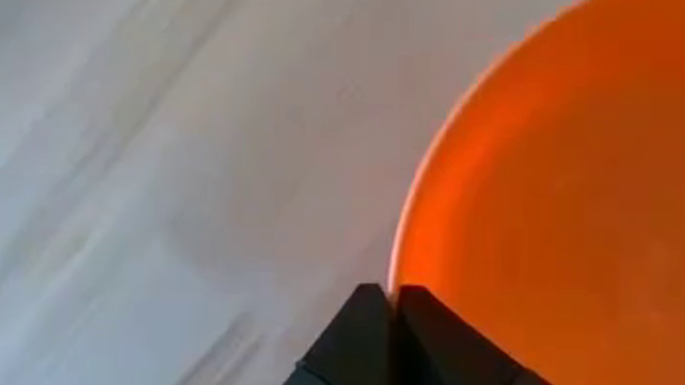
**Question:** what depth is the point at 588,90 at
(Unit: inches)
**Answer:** 5.3

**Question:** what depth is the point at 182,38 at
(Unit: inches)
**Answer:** 6.4

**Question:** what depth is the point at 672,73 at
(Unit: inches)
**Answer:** 5.2

